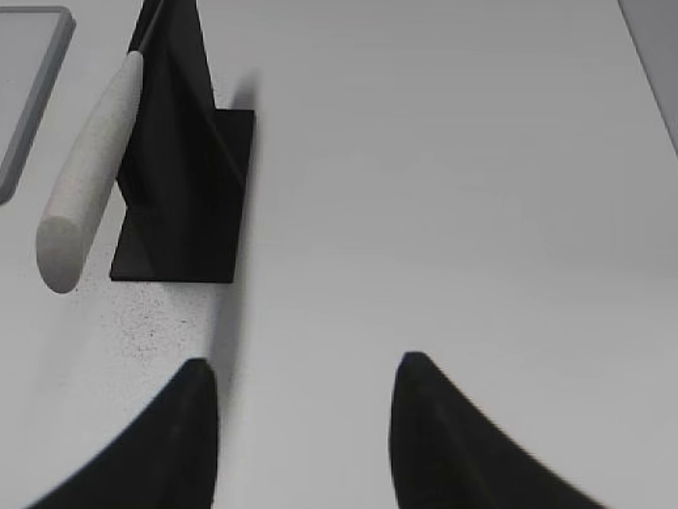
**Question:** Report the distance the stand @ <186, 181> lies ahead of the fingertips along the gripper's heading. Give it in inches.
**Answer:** 11.2

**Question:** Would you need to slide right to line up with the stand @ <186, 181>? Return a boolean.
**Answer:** False

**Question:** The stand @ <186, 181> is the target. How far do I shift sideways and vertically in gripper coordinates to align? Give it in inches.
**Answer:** left 2.7, then down 1.5

